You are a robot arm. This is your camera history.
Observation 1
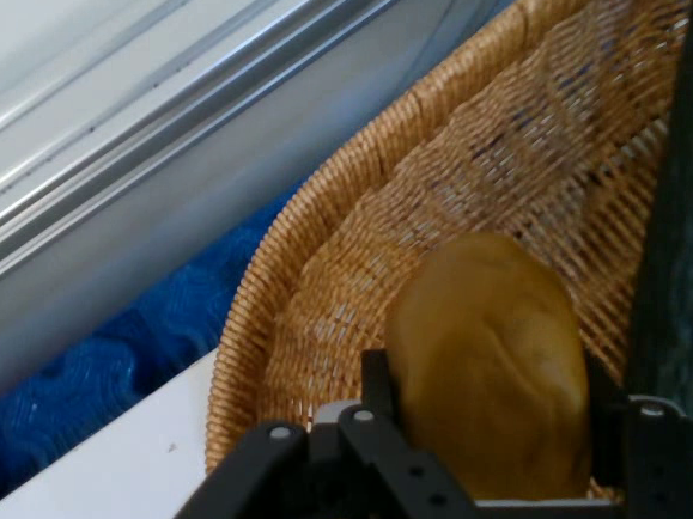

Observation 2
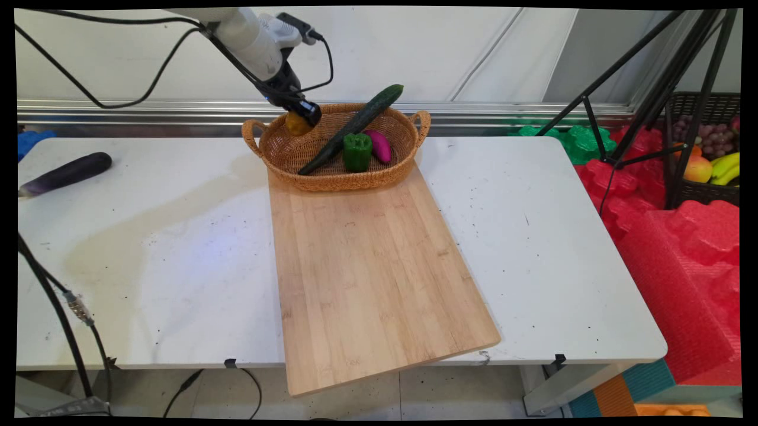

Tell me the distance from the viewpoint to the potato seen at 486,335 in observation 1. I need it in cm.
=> 15.0
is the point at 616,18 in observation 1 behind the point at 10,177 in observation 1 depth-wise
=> No
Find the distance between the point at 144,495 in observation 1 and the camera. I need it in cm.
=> 33.1
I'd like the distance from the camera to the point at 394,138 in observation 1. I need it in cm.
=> 28.8
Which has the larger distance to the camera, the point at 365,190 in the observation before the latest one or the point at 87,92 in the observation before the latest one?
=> point at 87,92 in the observation before the latest one
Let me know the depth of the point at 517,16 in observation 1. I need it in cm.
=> 28.1
